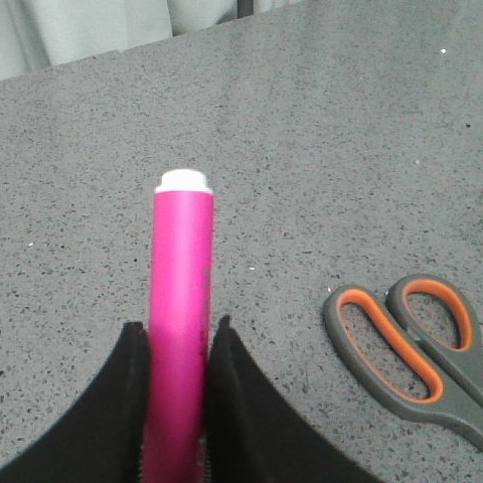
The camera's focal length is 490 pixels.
For a viewer looking at a mirror reflection of this photo, which item sits on the right-hand side, the scissors at 464,399 or the magenta pen at 182,225?
Answer:
the magenta pen
If you slide a card upward over the picture from the bottom, which of the magenta pen at 182,225 or the scissors at 464,399 disappears sooner?
Answer:
the scissors
To shift a digital zoom from framing the magenta pen at 182,225 to framing the scissors at 464,399, which horizontal direction must the view pan in the image, right or left?
Answer:
right
